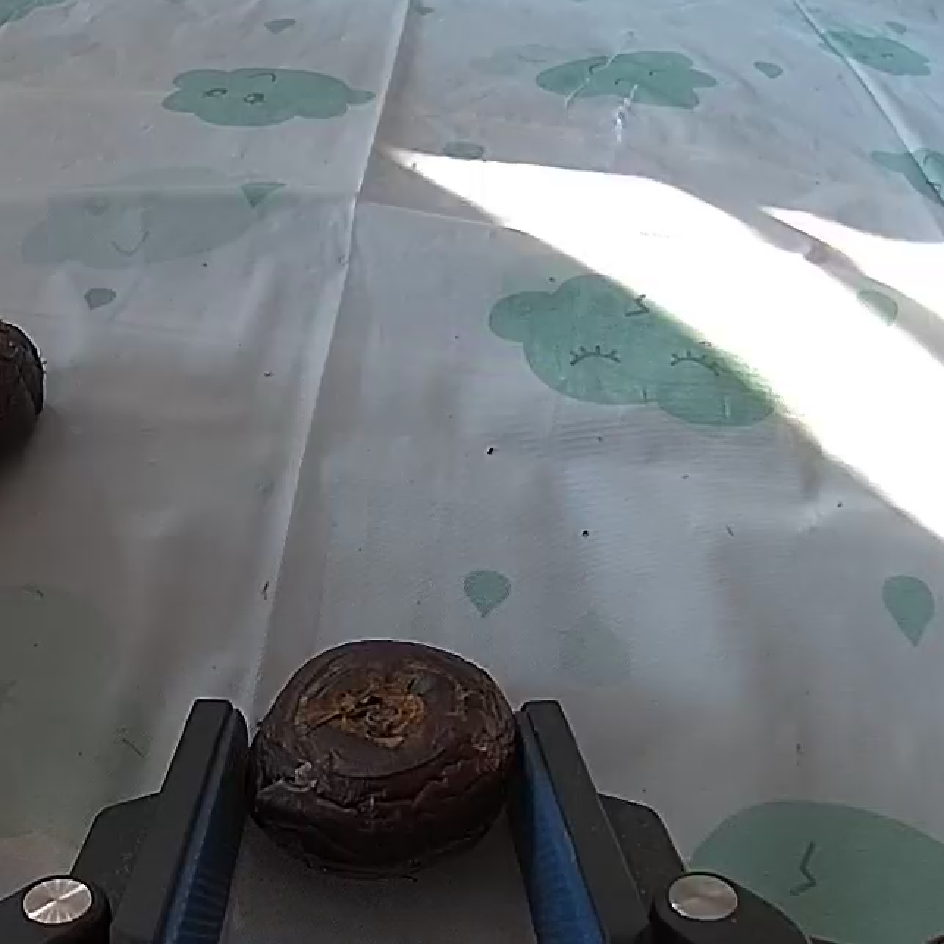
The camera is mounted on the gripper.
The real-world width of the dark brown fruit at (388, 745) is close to thirty-three millimetres.
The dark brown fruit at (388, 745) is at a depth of one hundred six millimetres.
